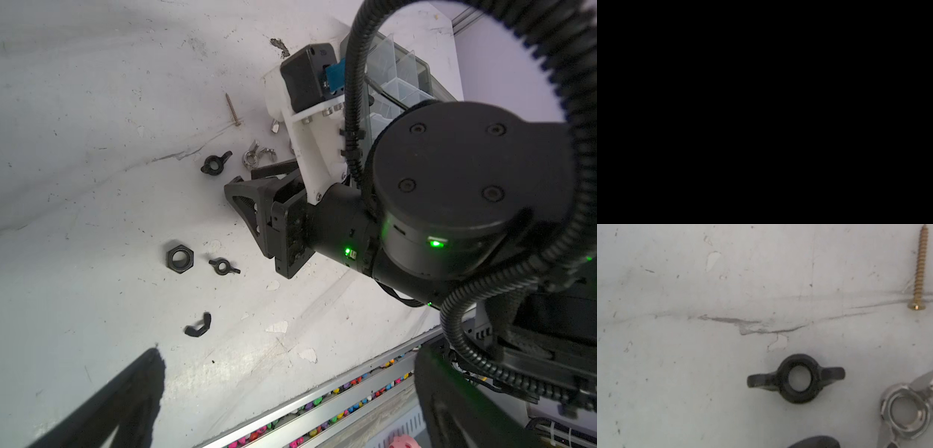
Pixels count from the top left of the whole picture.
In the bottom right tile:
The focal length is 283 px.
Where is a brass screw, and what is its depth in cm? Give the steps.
Pixel: (919, 267)
Endpoints: (916, 310), (920, 229)
Apparent size = √((920 − 916)² + (310 − 229)²) = 81 px
Real size ≈ 3.7 cm
Distance from the camera = focal length × real size ÷ apparent size = 283 × 3.7 ÷ 81 = 12.9 cm
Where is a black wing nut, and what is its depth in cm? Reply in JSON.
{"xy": [795, 378], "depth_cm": 13.1}
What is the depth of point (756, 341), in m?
0.14
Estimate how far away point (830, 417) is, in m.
0.13
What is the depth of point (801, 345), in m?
0.13
